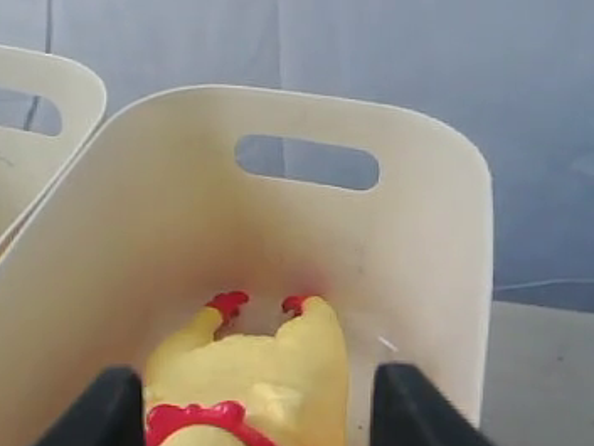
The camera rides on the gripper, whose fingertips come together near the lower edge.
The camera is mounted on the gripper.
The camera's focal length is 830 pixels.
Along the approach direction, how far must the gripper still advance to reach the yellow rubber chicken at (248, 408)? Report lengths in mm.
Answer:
136
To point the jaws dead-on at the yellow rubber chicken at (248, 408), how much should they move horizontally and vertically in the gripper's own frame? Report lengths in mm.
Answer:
1 to the left and 90 down
